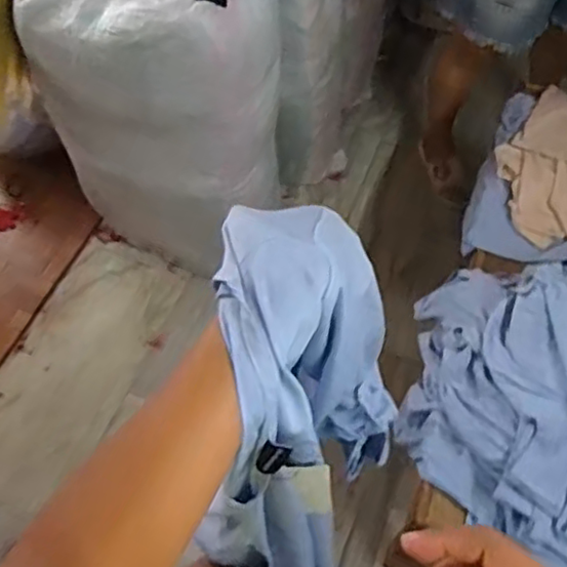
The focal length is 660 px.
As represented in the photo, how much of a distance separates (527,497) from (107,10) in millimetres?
947

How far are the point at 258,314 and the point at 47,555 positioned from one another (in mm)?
169

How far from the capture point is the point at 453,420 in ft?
3.155

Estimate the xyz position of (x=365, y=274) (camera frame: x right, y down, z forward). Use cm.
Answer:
(6.5, -0.9, 52.3)

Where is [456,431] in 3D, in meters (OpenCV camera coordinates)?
(0.247, 0.205, 0.958)

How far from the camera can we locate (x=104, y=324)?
1601mm

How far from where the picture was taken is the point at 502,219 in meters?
1.145

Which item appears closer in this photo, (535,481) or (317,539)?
(317,539)

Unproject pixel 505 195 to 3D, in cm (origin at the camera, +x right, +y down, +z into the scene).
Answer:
(39.5, -16.0, 115.3)

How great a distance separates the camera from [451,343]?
3.179 feet

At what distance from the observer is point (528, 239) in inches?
44.05

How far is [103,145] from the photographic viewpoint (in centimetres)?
145.4

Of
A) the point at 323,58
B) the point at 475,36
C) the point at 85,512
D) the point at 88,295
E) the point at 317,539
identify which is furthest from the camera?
the point at 88,295

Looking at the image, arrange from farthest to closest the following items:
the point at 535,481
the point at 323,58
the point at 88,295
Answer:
1. the point at 88,295
2. the point at 323,58
3. the point at 535,481

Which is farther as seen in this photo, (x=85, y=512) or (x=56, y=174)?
(x=56, y=174)

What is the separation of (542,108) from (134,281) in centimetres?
101.0

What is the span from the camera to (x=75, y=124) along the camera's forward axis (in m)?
1.437

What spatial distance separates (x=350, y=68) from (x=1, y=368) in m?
1.135

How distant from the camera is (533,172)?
3.745 feet

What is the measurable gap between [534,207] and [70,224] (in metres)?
1.167

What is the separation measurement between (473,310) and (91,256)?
106.9 centimetres

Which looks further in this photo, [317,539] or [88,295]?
[88,295]

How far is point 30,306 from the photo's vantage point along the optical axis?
1.627 m
